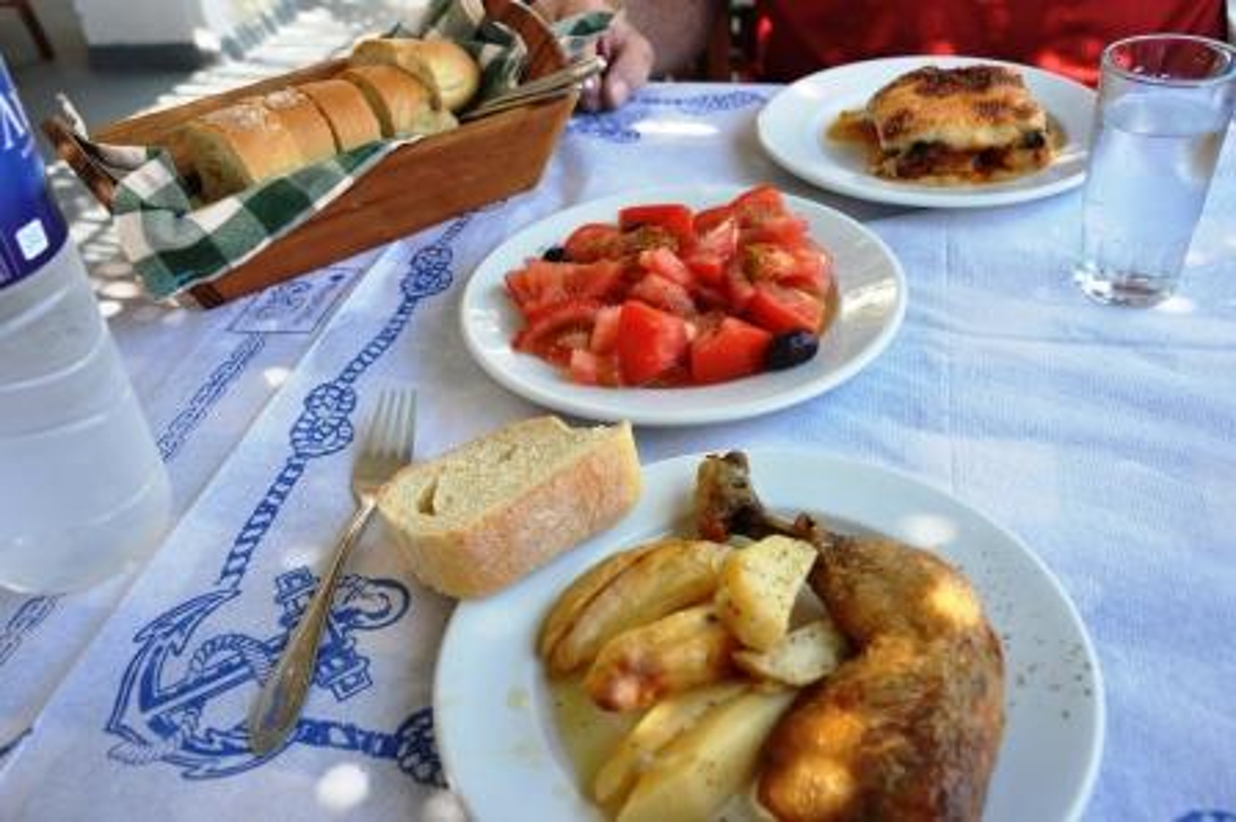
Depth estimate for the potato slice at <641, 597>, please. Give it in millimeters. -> Roughly 641 mm.
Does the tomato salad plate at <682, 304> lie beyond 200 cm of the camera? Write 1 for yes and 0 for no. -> 0
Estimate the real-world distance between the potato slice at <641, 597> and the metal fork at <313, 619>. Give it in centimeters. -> Roughly 13.9 cm.
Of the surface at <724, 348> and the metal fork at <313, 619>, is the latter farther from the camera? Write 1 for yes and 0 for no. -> 0
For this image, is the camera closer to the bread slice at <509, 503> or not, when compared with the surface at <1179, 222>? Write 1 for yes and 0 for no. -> 1
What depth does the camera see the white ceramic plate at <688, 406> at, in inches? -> Roughly 30.4 in.
